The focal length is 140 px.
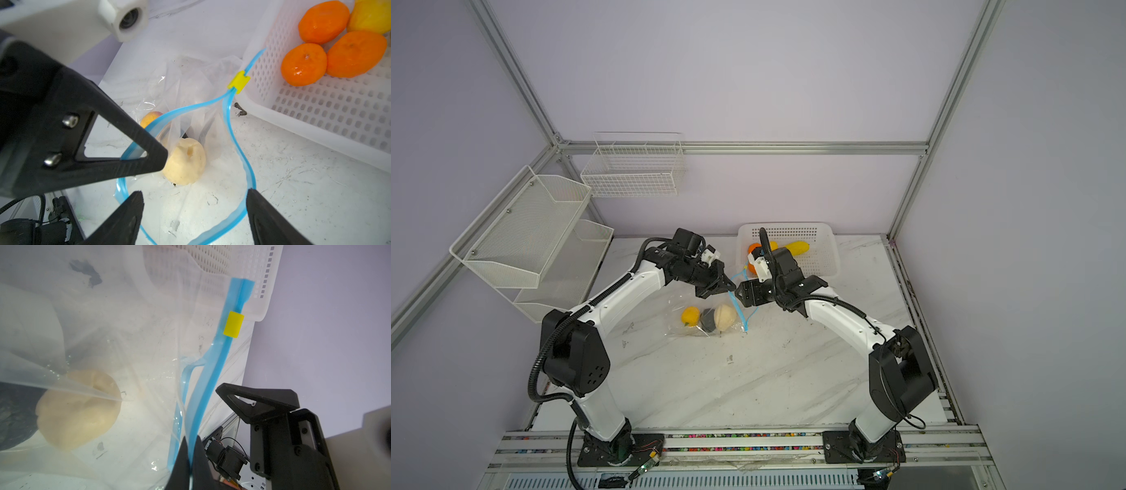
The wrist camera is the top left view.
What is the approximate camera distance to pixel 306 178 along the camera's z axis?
0.205 metres

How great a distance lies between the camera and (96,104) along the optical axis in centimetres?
8.0

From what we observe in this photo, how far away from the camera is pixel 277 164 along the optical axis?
0.737 feet

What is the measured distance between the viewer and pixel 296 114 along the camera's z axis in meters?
0.228

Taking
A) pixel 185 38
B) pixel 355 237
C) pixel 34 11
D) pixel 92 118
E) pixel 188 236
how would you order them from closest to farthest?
pixel 34 11
pixel 92 118
pixel 355 237
pixel 188 236
pixel 185 38

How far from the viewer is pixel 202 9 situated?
403mm

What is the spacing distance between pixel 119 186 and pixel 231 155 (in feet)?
0.665

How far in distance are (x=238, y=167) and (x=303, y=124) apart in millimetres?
137

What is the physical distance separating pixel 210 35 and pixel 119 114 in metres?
0.354

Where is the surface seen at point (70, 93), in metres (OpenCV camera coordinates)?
(-0.066, -0.013, 0.074)

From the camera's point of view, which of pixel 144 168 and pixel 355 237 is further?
pixel 355 237

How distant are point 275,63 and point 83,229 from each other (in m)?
0.564

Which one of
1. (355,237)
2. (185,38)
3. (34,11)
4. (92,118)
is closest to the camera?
(34,11)

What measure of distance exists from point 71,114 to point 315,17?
0.326 m

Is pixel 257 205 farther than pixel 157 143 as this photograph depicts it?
No

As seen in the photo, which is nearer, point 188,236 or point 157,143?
point 157,143

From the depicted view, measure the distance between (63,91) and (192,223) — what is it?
27.1 cm

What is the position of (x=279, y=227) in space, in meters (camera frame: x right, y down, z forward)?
(0.039, 0.046, 0.061)

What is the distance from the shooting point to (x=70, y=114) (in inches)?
3.02

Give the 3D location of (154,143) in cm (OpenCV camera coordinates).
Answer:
(-2.8, 1.7, 10.0)

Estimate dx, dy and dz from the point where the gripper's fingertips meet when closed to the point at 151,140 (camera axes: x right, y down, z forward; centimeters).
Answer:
(-2.9, -3.6, 0.5)

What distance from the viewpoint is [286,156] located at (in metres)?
0.222

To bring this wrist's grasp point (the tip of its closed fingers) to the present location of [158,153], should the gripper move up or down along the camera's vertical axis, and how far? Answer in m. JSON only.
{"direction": "up", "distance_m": 0.027}

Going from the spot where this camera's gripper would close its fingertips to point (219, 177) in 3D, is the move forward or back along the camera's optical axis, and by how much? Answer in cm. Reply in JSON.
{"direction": "forward", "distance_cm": 16.0}

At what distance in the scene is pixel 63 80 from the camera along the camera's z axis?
0.236 ft

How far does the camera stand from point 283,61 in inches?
8.85

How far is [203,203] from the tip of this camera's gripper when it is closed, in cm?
18.6
